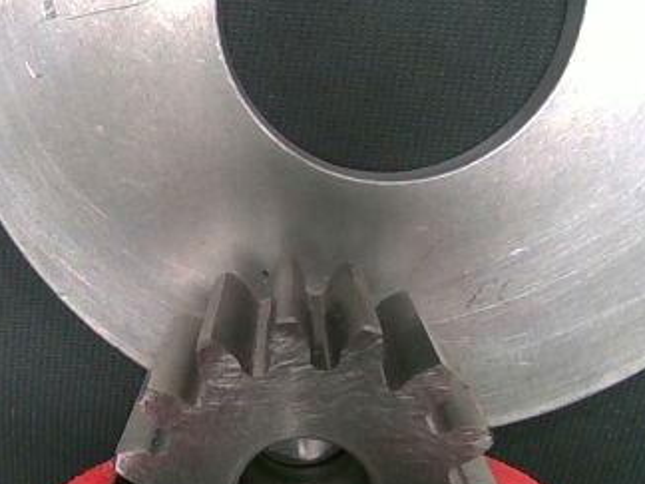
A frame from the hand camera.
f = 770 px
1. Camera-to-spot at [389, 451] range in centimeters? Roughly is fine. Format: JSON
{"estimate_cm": 8}
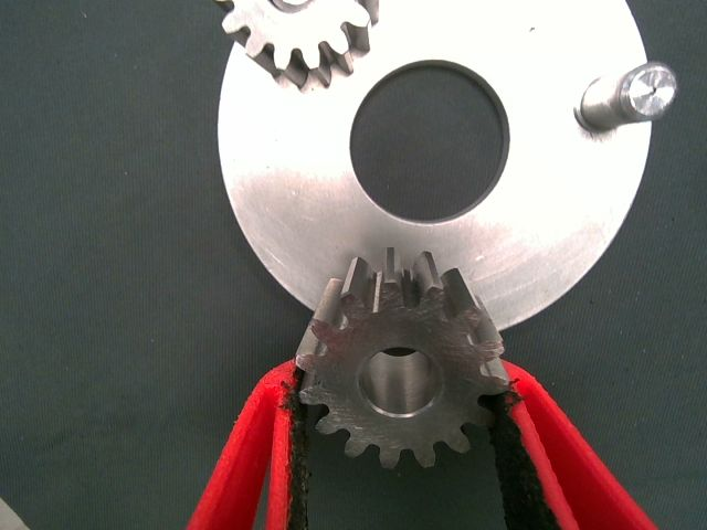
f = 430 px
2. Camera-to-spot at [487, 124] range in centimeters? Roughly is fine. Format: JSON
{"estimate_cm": 14}
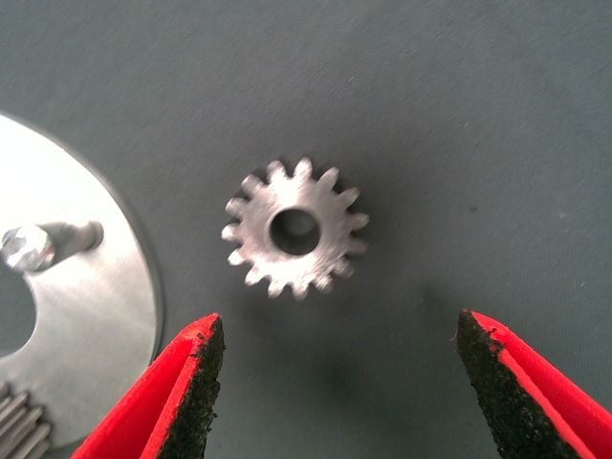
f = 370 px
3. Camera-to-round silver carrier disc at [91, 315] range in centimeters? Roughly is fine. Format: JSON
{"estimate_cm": 13}
